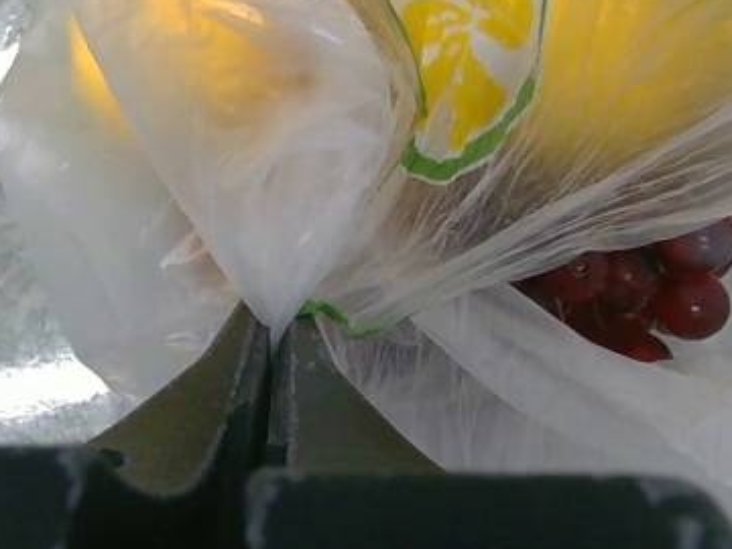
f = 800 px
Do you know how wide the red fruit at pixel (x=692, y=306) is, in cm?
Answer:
2.3cm wide.
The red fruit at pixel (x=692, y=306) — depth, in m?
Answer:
It's about 0.242m away.
